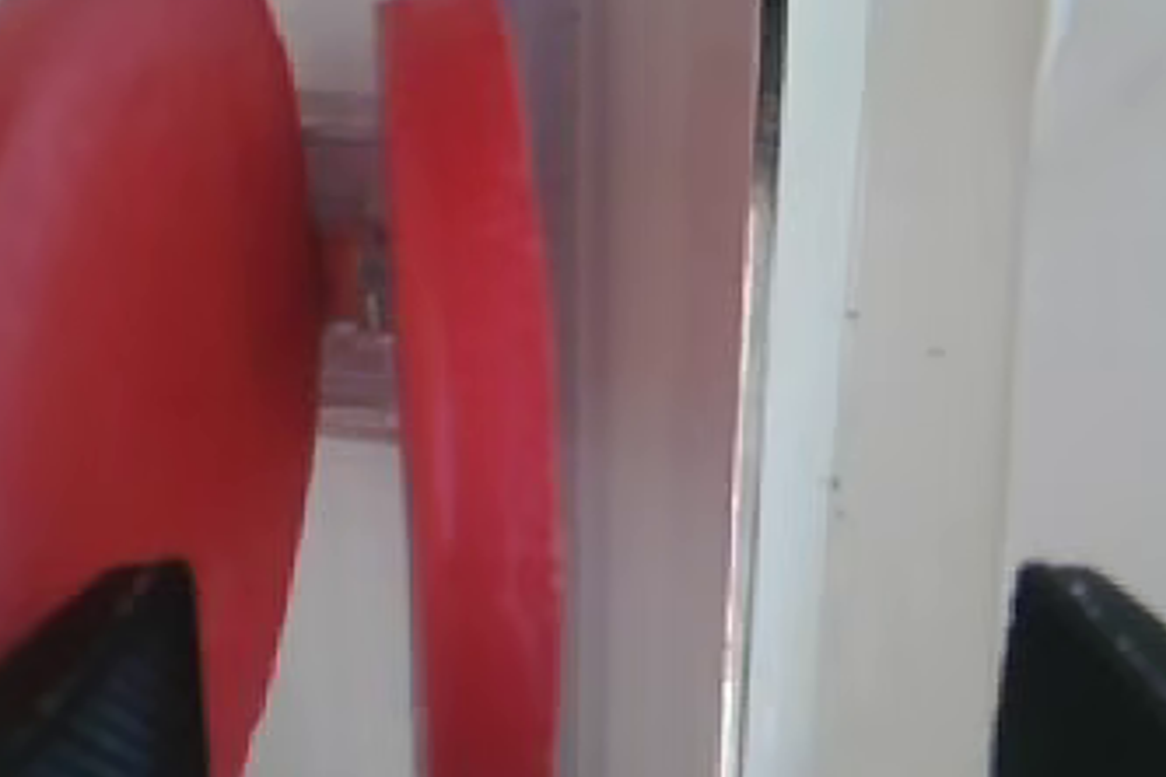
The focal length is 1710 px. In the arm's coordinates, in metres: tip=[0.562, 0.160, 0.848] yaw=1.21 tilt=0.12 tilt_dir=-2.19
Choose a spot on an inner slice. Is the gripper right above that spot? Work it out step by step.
Inner slice: at (470, 498)
Spot straight below the gripper: (600, 636)
Gap right in the image ≈ -0.006 m
Gap up in the image ≈ 0.019 m
Image right, in the arm's axes = (cos(yaw), sin(yaw)) = (cos(1.21), sin(1.21)) = (0.353, 0.936)
Image up, in the arm's axes = (-sin(yaw), cos(yaw)) = (-0.936, 0.353)
Move = gap right × image right + gap up × image up = -0.006 × (0.353, 0.936) + 0.019 × (-0.936, 0.353) = (-0.020, 0.001) m
New position = tip + move = (0.562, 0.160) + (-0.020, 0.001) = (0.542, 0.161) m
Distance to move = √((-0.020)² + 0.001²) = 0.02002 m
Lined up (within 0.02 m)? 0.02002 ≥ 0.02, so no
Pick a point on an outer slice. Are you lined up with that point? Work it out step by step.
Outer slice: at (64, 393)
Spot straight below the gripper: (600, 636)
Gap right in the image ≈ -0.035 m
Gap up in the image ≈ 0.020 m
Image right, in the arm's axes = (cos(yaw), sin(yaw)) = (cos(1.21), sin(1.21)) = (0.353, 0.936)
Image up, in the arm's axes = (-sin(yaw), cos(yaw)) = (-0.936, 0.353)
Move = gap right × image right + gap up × image up = -0.035 × (0.353, 0.936) + 0.020 × (-0.936, 0.353) = (-0.031, -0.026) m
New position = tip + move = (0.562, 0.160) + (-0.031, -0.026) = (0.531, 0.134) m
Distance to move = √((-0.031)² + (-0.026)²) = 0.040 m
Lined up (within 0.02 m)? 0.040 ≥ 0.02, so no
